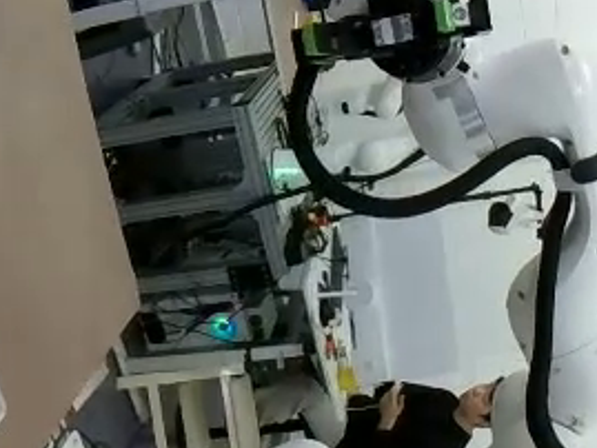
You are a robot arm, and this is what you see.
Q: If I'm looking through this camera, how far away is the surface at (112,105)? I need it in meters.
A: 3.00 m.
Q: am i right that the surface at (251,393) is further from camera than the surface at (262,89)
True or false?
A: True.
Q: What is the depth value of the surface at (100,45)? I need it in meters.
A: 2.68 m.
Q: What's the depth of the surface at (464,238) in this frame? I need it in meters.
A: 3.64 m.
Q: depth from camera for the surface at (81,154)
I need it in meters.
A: 1.02 m.
